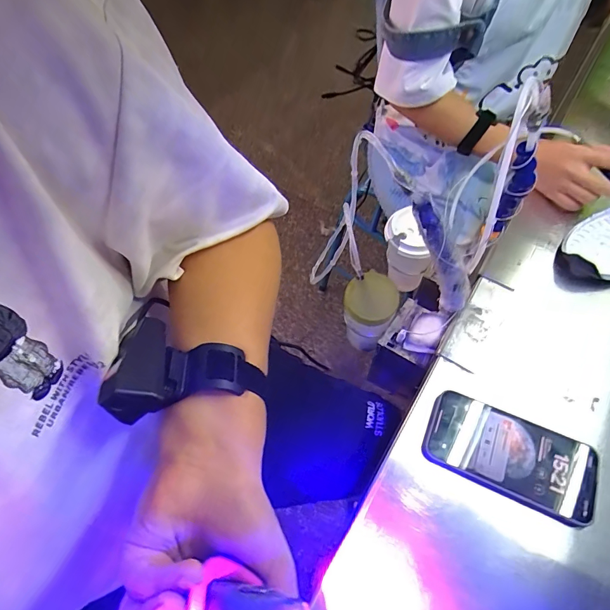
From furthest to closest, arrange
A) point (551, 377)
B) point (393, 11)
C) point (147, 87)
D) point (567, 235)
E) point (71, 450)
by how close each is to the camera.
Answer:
point (393, 11) > point (567, 235) > point (551, 377) > point (71, 450) > point (147, 87)

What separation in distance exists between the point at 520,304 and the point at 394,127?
1.537 ft

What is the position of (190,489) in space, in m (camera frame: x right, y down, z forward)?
(-0.068, 0.109, 0.230)

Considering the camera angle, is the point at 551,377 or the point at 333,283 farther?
the point at 333,283

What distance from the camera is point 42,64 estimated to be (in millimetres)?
155

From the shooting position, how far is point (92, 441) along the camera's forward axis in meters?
0.273

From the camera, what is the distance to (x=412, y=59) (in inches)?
21.83

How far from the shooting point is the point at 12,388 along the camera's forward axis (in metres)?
0.210

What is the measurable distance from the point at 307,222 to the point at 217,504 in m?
1.611

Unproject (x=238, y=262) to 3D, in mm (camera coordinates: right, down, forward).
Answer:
(-54, -34, 312)

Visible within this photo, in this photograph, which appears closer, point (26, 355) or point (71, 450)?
point (26, 355)

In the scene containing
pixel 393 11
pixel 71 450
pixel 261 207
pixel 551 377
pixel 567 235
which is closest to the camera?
pixel 71 450

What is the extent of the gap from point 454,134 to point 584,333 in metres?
0.385

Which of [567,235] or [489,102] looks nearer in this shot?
[567,235]

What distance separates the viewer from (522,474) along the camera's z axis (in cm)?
38.4

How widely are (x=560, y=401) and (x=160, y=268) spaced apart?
0.442 metres

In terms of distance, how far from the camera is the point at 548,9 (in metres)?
0.588

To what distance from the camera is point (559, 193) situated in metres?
0.567

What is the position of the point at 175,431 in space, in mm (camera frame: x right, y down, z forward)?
(-83, 81, 249)

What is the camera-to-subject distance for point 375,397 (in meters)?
0.606

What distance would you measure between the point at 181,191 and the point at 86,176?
59mm

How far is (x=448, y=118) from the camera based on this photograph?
0.615 m

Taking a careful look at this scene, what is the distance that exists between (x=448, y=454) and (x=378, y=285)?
23.5 cm
